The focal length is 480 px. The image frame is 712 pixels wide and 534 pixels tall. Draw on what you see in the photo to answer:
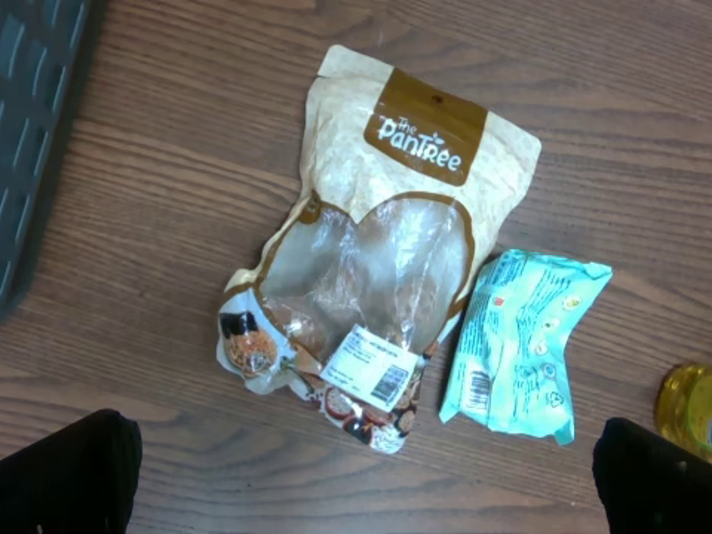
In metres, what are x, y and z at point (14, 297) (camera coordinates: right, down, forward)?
(-0.202, 0.018, 0.286)

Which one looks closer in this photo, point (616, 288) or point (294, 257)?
point (294, 257)

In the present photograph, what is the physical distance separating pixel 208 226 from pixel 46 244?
0.328 feet

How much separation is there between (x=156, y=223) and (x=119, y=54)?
4.39 inches

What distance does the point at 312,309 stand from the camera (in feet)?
0.92

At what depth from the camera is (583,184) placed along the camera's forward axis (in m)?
0.33

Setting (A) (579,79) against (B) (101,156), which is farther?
(A) (579,79)

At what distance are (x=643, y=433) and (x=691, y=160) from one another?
33.2cm

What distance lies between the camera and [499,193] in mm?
305

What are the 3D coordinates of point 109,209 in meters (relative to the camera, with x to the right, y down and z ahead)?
(-0.156, -0.036, 0.305)

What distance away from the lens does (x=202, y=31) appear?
1.029 ft

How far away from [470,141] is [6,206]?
0.26 meters

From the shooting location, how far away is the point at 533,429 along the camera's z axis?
292 mm

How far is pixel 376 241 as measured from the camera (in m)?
0.28

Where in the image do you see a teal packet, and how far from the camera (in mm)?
(525, 349), 296 mm

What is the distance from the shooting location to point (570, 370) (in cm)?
32.3

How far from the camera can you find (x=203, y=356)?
1.006ft
